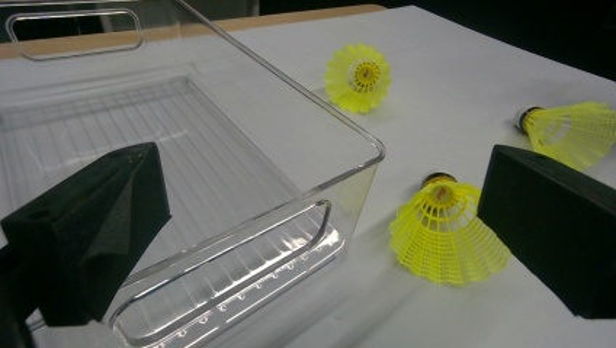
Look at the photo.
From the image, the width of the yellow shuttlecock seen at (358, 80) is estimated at 2.4 inches.
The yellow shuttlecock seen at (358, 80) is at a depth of 12.2 inches.
